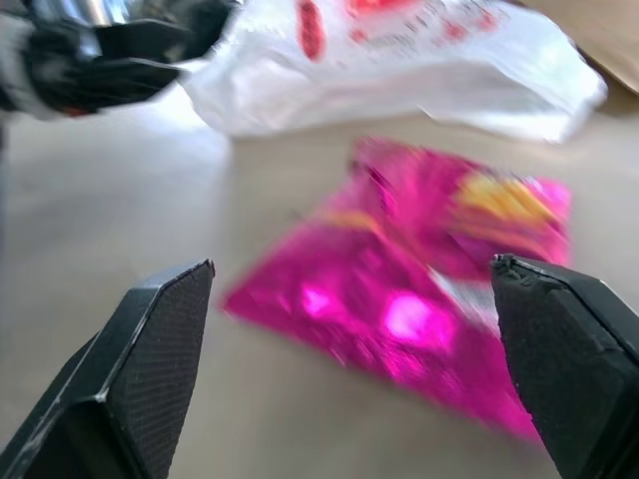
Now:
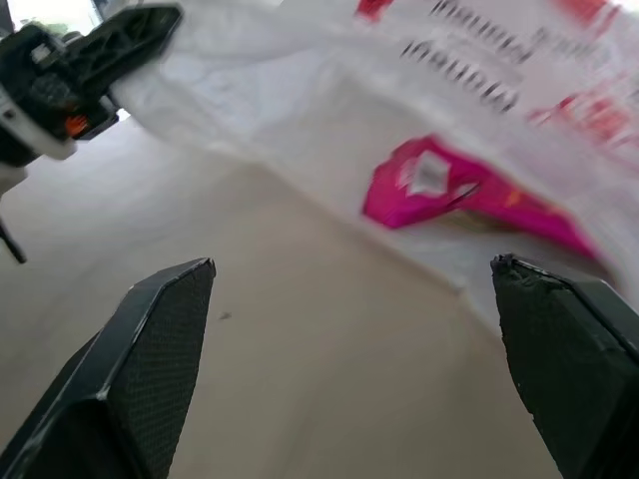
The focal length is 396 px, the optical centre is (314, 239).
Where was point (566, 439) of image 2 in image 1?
on the gripper
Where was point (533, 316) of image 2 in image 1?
on the gripper
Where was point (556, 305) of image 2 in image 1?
on the gripper
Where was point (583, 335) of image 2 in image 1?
on the gripper
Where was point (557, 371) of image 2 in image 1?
on the gripper
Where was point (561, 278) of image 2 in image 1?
on the gripper
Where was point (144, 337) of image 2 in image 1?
on the gripper
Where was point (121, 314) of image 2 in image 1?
on the gripper
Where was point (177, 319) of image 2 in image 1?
on the gripper
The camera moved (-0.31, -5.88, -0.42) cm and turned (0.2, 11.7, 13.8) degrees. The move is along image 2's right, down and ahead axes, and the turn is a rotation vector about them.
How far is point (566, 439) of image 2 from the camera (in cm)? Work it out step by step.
Same point in image 1: it moves with the camera, so can't triangulate
Estimated depth ≈ 6.9 cm
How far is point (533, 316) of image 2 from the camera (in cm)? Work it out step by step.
Same point in image 1: it moves with the camera, so can't triangulate
Estimated depth ≈ 8.0 cm
